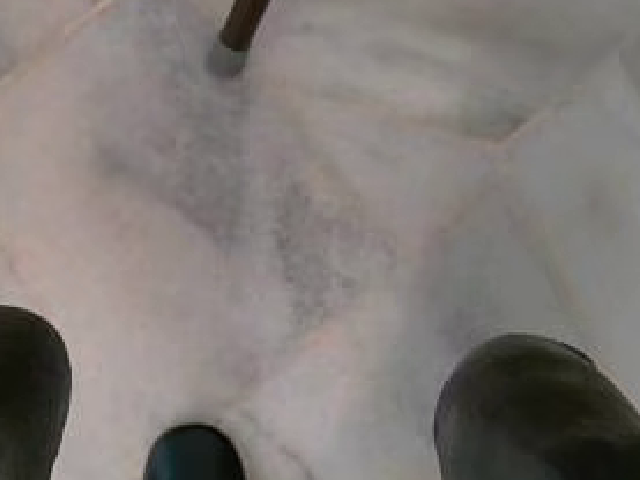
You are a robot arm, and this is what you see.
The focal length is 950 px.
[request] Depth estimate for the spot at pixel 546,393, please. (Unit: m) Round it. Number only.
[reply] 0.09
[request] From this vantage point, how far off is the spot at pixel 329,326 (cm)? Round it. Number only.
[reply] 66
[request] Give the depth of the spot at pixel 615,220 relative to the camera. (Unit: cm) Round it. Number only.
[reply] 72
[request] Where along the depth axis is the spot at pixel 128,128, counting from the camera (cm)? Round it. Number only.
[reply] 65
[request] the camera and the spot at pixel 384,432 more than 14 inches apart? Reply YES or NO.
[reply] YES
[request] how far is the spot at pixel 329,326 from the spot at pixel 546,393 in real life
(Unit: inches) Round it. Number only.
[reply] 22
